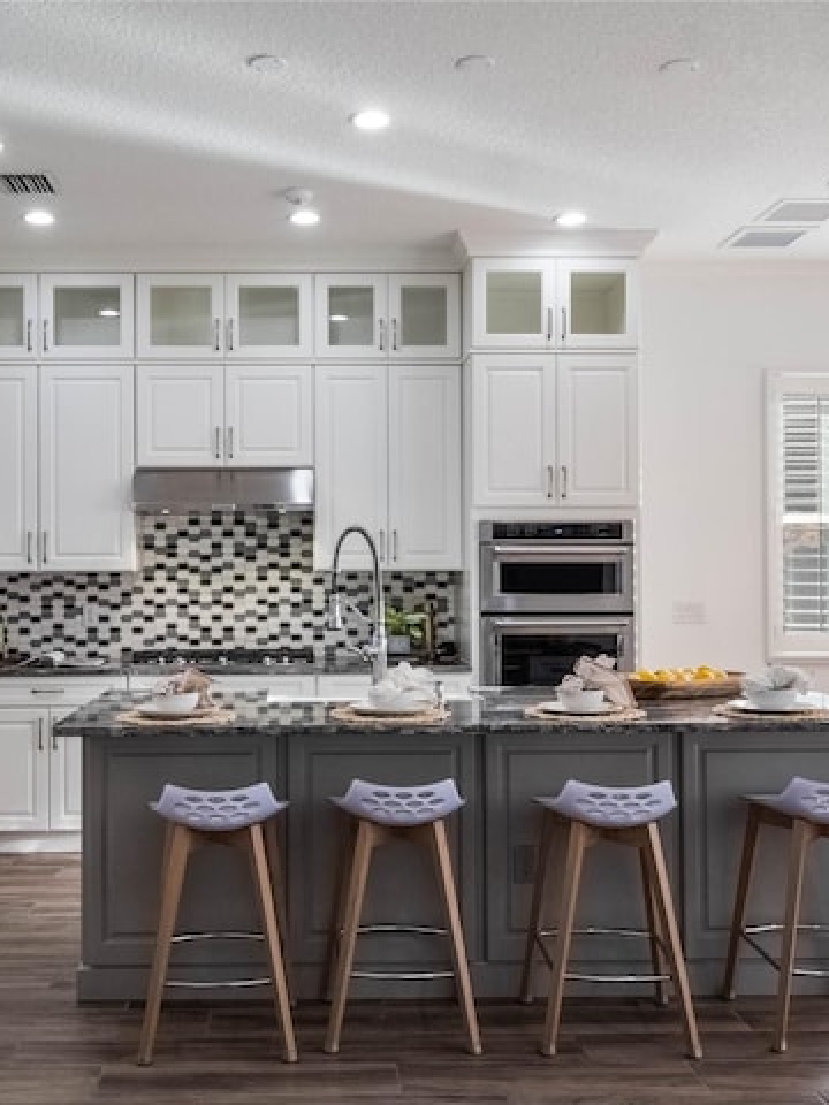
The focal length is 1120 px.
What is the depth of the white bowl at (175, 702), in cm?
338.3
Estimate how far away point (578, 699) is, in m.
3.384
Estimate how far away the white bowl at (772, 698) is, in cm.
343.2
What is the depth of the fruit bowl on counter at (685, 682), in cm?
377.5
